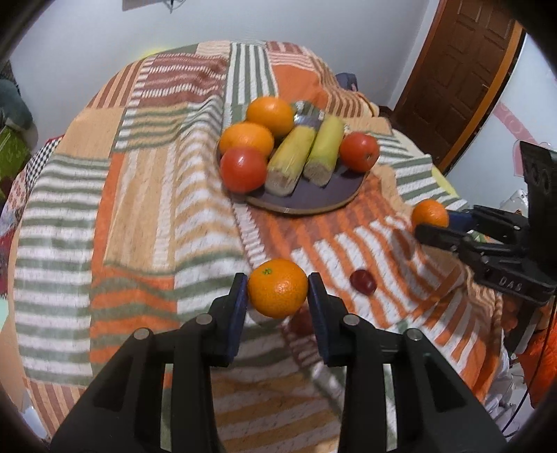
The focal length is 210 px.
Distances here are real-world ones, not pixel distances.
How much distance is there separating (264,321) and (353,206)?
0.156 m

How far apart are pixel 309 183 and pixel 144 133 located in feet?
0.863

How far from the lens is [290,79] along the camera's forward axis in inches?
15.56

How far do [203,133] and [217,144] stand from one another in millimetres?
24

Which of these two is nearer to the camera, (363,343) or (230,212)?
(363,343)

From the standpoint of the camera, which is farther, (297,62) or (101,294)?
(297,62)

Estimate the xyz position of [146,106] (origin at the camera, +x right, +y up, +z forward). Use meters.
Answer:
(-0.233, 0.206, 0.278)

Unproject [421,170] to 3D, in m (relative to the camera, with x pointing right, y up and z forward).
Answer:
(0.237, 0.090, 0.292)

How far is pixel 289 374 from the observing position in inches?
4.97

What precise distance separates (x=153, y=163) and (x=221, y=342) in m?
0.264

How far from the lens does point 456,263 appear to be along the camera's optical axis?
0.639ft

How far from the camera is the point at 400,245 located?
0.200 m

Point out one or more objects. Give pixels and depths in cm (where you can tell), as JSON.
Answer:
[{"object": "dark round plate", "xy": [309, 201], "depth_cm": 22.7}, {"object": "brown door", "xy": [459, 70]}, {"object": "mandarin", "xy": [277, 296], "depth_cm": 10.4}, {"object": "striped blanket", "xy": [146, 216], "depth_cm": 20.2}]

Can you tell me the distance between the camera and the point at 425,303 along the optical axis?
0.163 meters

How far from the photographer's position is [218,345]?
0.068 metres

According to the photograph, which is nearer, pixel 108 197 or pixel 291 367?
pixel 291 367

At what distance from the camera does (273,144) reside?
9.55 inches

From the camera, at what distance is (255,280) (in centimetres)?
11.1
